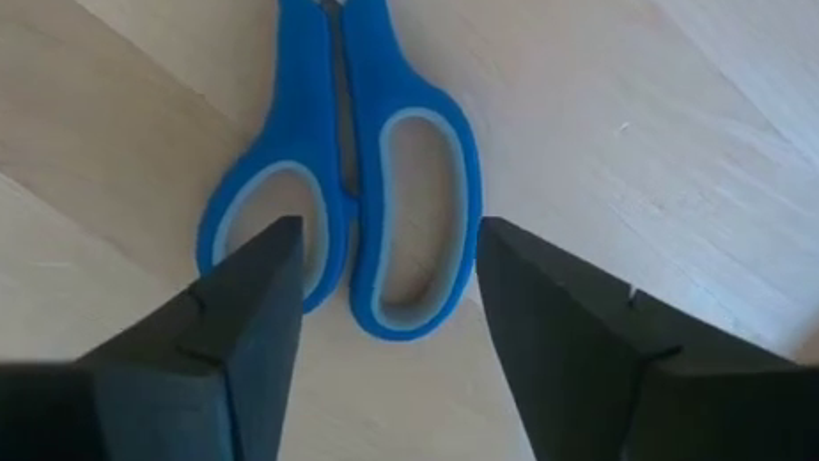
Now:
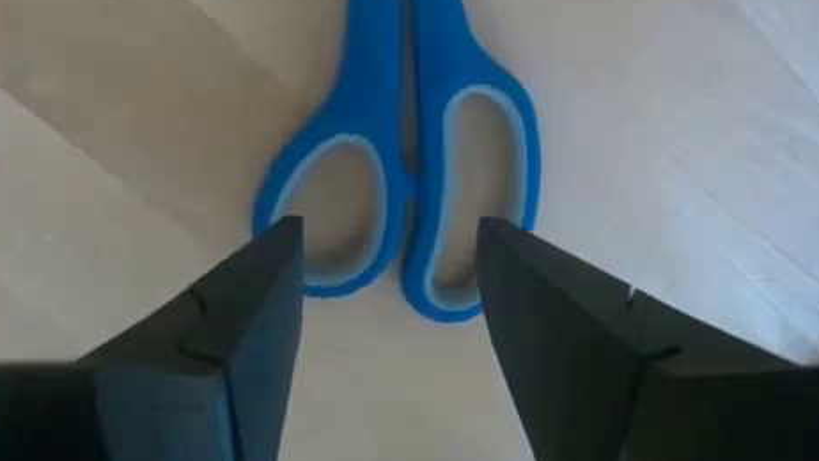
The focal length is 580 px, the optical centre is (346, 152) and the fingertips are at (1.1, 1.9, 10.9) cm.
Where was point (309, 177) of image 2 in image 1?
[251, 202]
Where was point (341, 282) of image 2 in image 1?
[302, 299]
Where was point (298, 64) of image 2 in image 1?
[234, 93]
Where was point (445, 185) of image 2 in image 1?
[386, 208]
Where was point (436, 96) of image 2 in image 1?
[372, 120]
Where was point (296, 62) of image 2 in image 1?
[232, 91]
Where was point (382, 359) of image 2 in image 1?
[336, 379]
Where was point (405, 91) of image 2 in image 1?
[341, 116]
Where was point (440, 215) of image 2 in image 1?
[382, 238]
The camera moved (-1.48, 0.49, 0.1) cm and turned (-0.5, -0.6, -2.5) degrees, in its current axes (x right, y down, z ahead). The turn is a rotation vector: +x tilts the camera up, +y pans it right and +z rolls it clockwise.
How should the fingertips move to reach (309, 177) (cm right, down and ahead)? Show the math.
Same point in image 1: (251, 202)
Lens distortion: small
Without the rotation = (251, 202) rotated by (0.5, 0.6, 2.5) degrees = (255, 193)
Disparity in x = 255 − 309 = -54 px
Pixels from centre = 255 − 346 = -91 px
Depth = (focal length × move right − pixels from centre × move ahead) / disparity = (580 × (-1.48) − (-91) × 0.1) / (-54) = (-858.4 − (-9.1)) / (-54) = -849.3 / (-54) = 15.7 cm
Right of the camera = (x − centre x) × depth / focal length = (309 − 346) × 15.7 / 580 = -1.0 cm
Down from the camera = (y − centre y) × depth / focal length = (177 − 152) × 15.7 / 580 = 0.7 cm
From the fingertips = (right, down, depth) − fingertips = (-1.0, 0.7, 15.7) − (1.1, 1.9, 10.9) = (-2.1, -1.2, 4.8) cm
Between the fingers? no
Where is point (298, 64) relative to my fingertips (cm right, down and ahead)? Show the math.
Same point in image 1: (234, 93)
Lens distortion: small
Without the rotation = (234, 93) rotated by (0.5, 0.6, 2.5) degrees = (243, 83)
Disparity in x = 243 − 298 = -55 px
Pixels from centre = 243 − 346 = -103 px
Depth = (focal length × move right − pixels from centre × move ahead) / disparity = (580 × (-1.48) − (-103) × 0.1) / (-55) = (-858.4 − (-10.3)) / (-55) = -848.1 / (-55) = 15.4 cm
Right of the camera = (x − centre x) × depth / focal length = (298 − 346) × 15.4 / 580 = -1.3 cm
Down from the camera = (y − centre y) × depth / focal length = (64 − 152) × 15.4 / 580 = -2.3 cm
From the fingertips = (right, down, depth) − fingertips = (-1.3, -2.3, 15.4) − (1.1, 1.9, 10.9) = (-2.4, -4.2, 4.5) cm
Between the fingers? no
